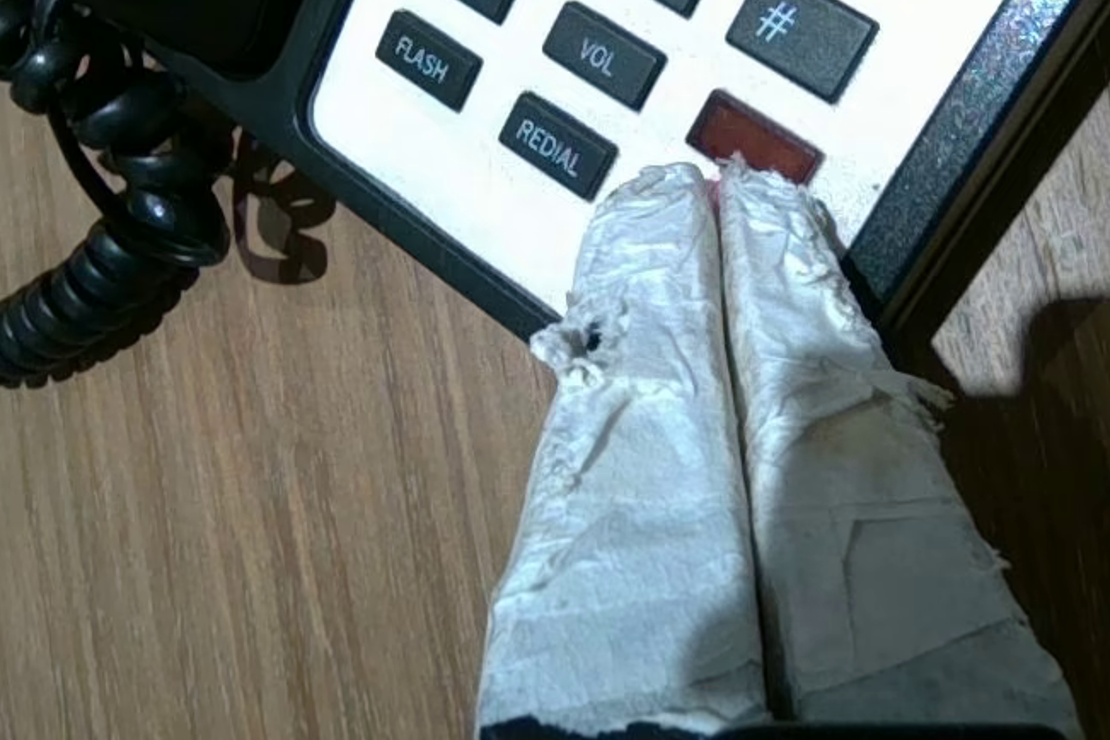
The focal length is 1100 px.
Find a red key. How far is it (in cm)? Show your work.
Position in the image: (756, 133)
Opposite edges: (699, 114), (809, 178)
Size in pixels = √((809 - 699)² + (178 - 114)²) = 127 px
Actual size ≈ 1.5 cm
Depth = focal length · actual size / size in pixels = 1100 · 1.5 / 127 = 13.0 cm
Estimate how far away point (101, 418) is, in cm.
20.4
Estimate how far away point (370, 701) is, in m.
0.180
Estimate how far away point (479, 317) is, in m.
0.177
